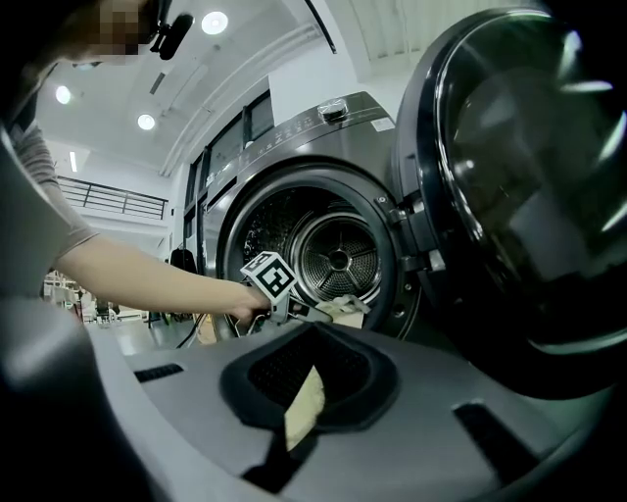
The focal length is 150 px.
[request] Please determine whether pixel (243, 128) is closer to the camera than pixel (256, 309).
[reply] no
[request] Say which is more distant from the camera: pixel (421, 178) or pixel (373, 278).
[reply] pixel (373, 278)
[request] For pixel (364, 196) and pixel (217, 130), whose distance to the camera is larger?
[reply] pixel (217, 130)
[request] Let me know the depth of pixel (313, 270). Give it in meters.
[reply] 0.773 meters
